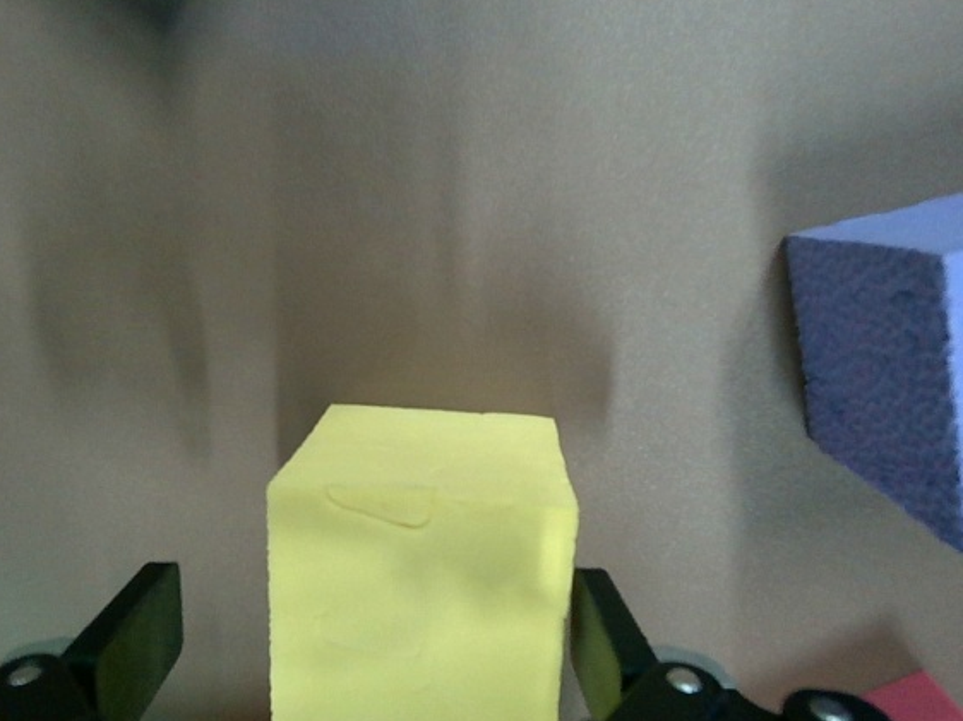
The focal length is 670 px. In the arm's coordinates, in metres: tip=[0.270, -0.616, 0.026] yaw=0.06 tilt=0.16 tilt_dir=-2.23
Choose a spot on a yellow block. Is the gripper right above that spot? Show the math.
Yellow block: at (425, 574)
Spot straight below the gripper: (378, 602)
Error right in the image ≈ 0.014 m
Error up in the image ≈ 0.022 m
Image right, in the arm's axes = (cos(yaw), sin(yaw)) = (cos(0.06), sin(0.06)) = (0.998, 0.060)
Image up, in the arm's axes = (-sin(yaw), cos(yaw)) = (-0.060, 0.998)
Move = error right × image right + error up × image up = 0.014 × (0.998, 0.060) + 0.022 × (-0.060, 0.998) = (0.013, 0.023) m
Goal = tip + move = (0.270, -0.616) + (0.013, 0.023) = (0.283, -0.593) m
Length of the move = √(0.013² + 0.023²) = 0.026 m
Lined up (within 0.02 m)? 0.026 ≥ 0.02, so no
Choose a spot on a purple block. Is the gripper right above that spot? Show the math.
Purple block: at (897, 363)
Spot straight below the gripper: (378, 602)
Error right in the image ≈ 0.109 m
Error up in the image ≈ 0.063 m
Image right, in the arm's axes = (cos(yaw), sin(yaw)) = (cos(0.06), sin(0.06)) = (0.998, 0.060)
Image up, in the arm's axes = (-sin(yaw), cos(yaw)) = (-0.060, 0.998)
Move = error right × image right + error up × image up = 0.109 × (0.998, 0.060) + 0.063 × (-0.060, 0.998) = (0.105, 0.069) m
Goal = tip + move = (0.270, -0.616) + (0.105, 0.069) = (0.375, -0.547) m
Length of the move = √(0.105² + 0.069²) = 0.126 m
Lined up (within 0.02 m)? 0.126 ≥ 0.02, so no
